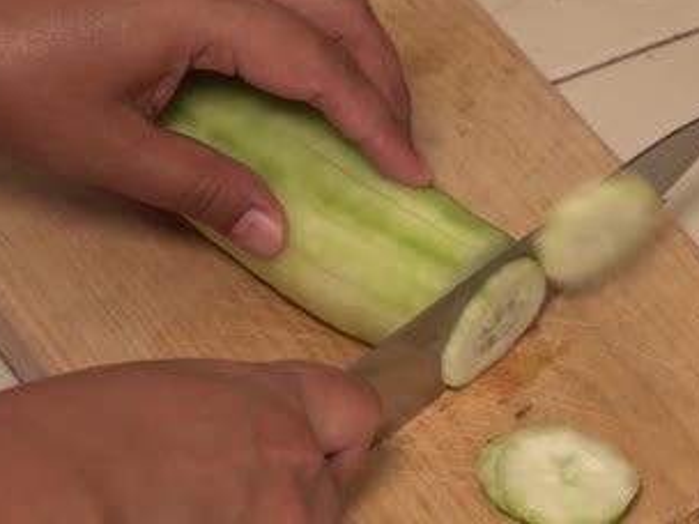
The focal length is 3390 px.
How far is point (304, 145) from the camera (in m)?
1.152
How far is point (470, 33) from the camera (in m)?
1.257
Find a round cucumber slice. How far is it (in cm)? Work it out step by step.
Position in the image: (493, 320)
Edge pixels: (444, 382), (536, 263)
Size in the image = √((536 − 444)² + (382 − 263)²) = 150 px
Actual size ≈ 5.0 cm
Depth = focal length × actual size ÷ size in the image = 3390 × 5.0 ÷ 150 = 113.0 cm
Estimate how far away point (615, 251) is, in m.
1.168
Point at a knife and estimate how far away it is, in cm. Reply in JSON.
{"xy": [431, 329], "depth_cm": 109.9}
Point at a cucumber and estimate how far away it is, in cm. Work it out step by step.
Position in the image: (357, 228)
Edge pixels: (178, 90), (509, 343)
Size in the image = √((509 − 178)² + (343 − 90)²) = 417 px
Actual size ≈ 13.9 cm
Depth = focal length × actual size ÷ size in the image = 3390 × 13.9 ÷ 417 = 113.0 cm
